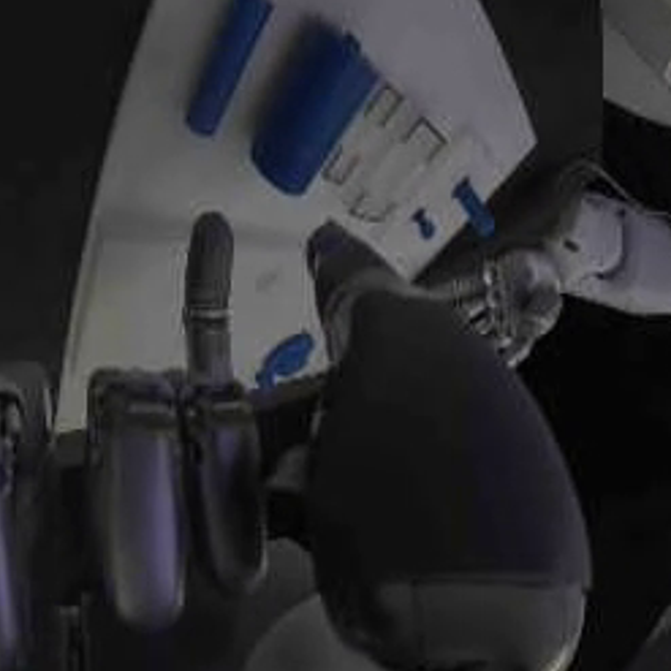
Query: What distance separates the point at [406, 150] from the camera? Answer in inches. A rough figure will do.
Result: 8 inches
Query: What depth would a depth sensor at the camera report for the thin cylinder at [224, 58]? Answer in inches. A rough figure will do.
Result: 5 inches
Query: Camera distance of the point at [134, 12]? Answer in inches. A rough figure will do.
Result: 4 inches
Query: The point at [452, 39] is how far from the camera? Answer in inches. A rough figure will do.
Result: 7 inches
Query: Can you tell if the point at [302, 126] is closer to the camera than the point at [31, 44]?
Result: no
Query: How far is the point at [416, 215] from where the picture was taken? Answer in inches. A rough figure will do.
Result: 12 inches
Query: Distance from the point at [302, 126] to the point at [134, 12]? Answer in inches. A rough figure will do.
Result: 3 inches
